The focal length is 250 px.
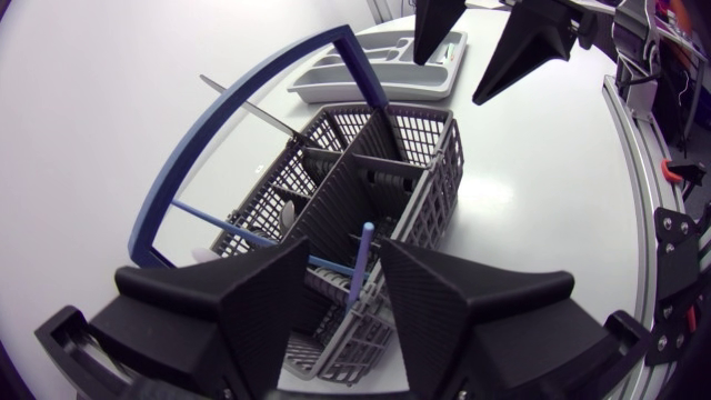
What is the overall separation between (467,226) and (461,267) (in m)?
0.209

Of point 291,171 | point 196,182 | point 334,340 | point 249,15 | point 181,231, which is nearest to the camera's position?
point 334,340

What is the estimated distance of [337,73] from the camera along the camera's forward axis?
1.757 ft

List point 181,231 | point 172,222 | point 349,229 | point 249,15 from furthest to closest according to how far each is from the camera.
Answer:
point 249,15 > point 172,222 > point 181,231 > point 349,229

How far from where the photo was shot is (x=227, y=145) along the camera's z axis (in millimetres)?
626

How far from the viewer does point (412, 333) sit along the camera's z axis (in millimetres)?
69

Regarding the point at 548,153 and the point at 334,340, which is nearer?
the point at 334,340

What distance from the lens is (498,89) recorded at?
13.2 cm

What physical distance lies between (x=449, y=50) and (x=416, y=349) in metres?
0.583

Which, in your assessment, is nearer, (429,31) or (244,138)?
(429,31)

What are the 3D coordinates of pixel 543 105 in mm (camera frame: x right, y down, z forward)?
(312, -120, 291)

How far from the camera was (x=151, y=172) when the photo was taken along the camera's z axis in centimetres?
51.6

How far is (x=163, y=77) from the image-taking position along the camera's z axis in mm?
494

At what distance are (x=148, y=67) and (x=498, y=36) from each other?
2.946 ft

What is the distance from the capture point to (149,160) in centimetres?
50.6

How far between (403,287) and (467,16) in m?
0.881

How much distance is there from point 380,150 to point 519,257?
0.583 feet

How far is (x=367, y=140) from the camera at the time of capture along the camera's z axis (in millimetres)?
223

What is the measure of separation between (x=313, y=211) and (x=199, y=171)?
1.847 ft

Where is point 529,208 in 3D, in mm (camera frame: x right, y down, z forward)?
(200, 29, 220)

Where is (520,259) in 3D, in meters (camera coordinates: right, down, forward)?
(0.171, 0.076, 0.194)

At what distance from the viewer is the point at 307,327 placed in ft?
0.678
